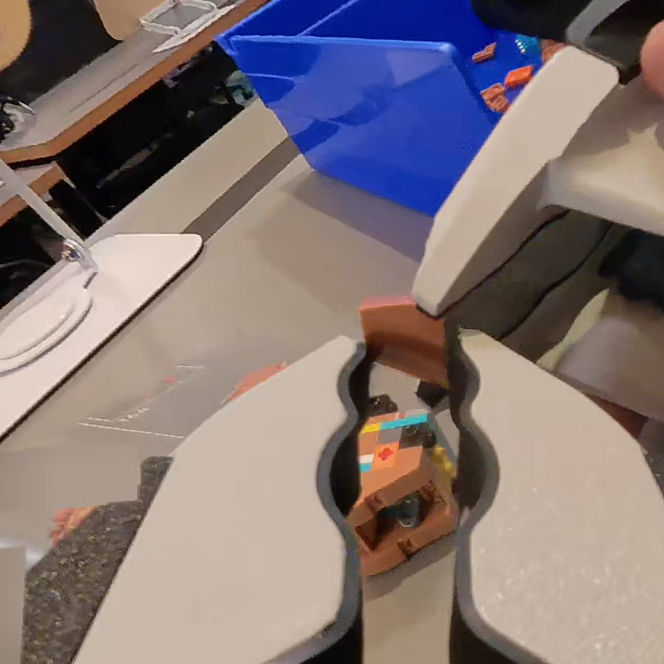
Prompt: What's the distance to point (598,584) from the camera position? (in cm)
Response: Approx. 7.0 centimetres

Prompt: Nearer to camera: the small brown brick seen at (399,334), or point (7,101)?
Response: The small brown brick seen at (399,334)

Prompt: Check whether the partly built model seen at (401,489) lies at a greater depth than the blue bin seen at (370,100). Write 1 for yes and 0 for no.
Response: 0

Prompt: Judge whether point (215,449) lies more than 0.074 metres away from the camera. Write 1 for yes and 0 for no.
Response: 1

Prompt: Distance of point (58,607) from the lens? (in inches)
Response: Approx. 3.0 inches

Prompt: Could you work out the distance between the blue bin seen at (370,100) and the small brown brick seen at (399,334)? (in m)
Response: Approx. 0.215 metres

